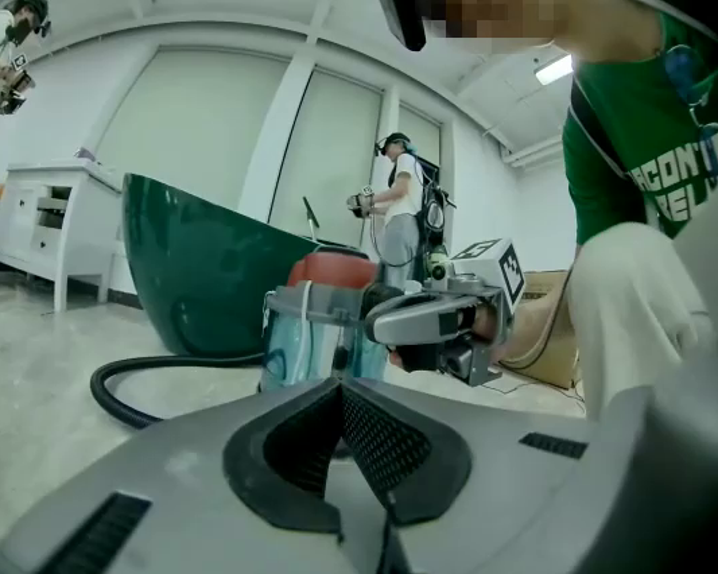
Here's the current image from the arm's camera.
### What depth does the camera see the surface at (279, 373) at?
Around 1.2 ft

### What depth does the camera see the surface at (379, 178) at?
Around 5.3 ft

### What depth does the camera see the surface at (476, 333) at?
Around 0.7 ft

